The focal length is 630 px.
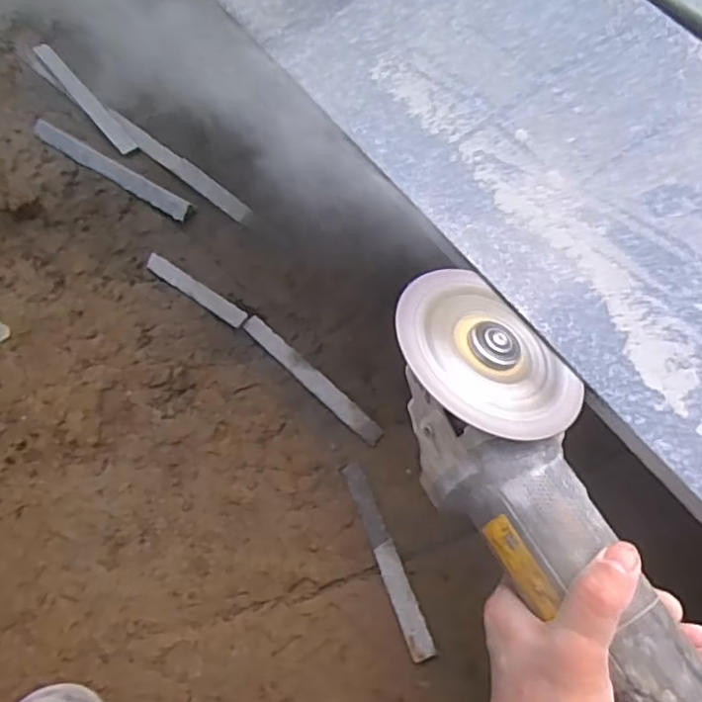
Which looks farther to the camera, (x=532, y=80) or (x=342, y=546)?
(x=342, y=546)

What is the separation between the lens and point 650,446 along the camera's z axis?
0.33m

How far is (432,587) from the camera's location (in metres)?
0.51

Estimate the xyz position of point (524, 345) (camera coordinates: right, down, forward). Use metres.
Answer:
(0.094, -0.003, 0.338)

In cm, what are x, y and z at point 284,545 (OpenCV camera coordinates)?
(-5.8, 16.9, 54.4)

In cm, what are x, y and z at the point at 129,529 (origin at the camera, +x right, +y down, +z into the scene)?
(-20.0, 16.1, 56.5)

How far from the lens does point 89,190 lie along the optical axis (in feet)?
2.19

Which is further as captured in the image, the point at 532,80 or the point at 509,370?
the point at 532,80

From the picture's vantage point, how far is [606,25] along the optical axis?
1.338 feet

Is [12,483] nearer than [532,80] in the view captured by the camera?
No

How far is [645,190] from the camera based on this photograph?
0.37 m

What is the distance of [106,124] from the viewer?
687 mm

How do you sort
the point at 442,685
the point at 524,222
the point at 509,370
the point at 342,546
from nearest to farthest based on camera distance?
1. the point at 509,370
2. the point at 524,222
3. the point at 442,685
4. the point at 342,546

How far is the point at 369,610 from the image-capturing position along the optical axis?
0.51 meters

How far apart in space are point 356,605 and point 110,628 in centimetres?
21.3

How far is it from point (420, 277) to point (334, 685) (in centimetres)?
34.5

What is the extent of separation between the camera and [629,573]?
28.3 cm

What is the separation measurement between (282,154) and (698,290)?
9.97 inches

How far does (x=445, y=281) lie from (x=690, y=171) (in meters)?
0.17

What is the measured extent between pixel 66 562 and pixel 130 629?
0.275 feet

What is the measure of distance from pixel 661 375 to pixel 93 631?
0.49m

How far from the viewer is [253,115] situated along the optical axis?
1.274 feet

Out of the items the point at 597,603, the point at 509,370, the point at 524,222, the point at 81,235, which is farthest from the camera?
the point at 81,235
